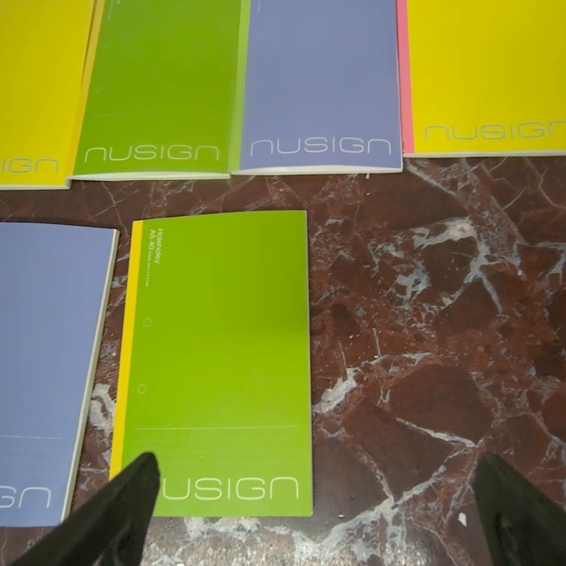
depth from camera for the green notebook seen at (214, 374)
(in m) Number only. 0.244
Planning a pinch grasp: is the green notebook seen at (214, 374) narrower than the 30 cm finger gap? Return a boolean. True
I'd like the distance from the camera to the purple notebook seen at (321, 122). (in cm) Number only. 27.7
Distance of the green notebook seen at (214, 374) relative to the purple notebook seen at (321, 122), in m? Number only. 0.215
